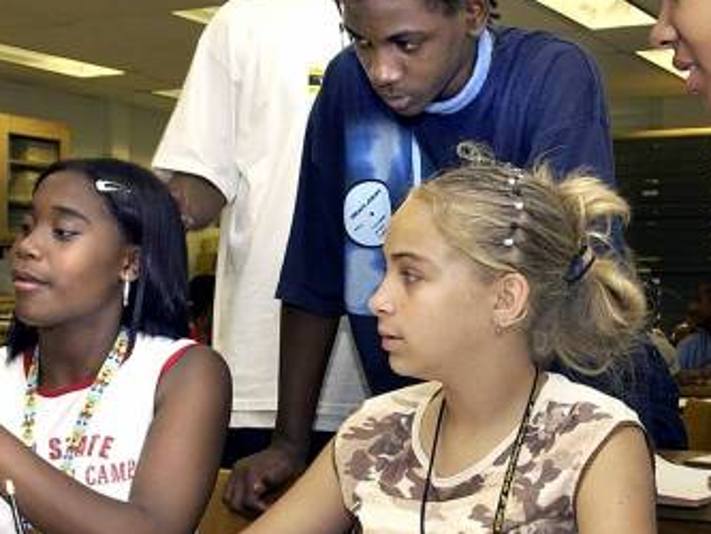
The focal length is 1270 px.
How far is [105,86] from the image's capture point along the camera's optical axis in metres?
9.12

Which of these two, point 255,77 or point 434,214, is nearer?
point 434,214

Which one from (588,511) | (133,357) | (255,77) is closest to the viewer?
(588,511)

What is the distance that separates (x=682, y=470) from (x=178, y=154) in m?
1.05

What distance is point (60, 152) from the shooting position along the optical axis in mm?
9184

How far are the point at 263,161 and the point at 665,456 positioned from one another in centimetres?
107

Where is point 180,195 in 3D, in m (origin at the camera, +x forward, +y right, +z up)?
(2.24, -0.30, 0.12)

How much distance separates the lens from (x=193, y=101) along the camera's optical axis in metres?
2.25

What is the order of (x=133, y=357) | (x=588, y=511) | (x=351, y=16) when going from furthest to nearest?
(x=133, y=357) > (x=351, y=16) > (x=588, y=511)

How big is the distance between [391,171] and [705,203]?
7493mm

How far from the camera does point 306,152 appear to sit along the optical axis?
1.84m

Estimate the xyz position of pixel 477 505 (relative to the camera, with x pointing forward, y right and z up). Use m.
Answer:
(1.36, 0.13, -0.26)

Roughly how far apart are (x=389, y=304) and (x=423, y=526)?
0.25m

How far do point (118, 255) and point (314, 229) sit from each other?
0.97 ft

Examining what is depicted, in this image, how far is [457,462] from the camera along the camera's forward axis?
142 cm

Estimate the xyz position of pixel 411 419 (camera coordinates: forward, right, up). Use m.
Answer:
(1.52, 0.07, -0.18)

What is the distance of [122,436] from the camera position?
1737mm

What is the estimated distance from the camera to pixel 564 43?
1.62 meters

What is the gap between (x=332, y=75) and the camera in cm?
178

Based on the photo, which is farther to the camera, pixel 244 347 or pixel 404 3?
pixel 244 347

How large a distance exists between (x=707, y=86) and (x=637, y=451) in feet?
1.67

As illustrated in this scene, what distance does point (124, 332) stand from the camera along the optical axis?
6.12 feet

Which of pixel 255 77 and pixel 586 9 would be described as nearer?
pixel 255 77
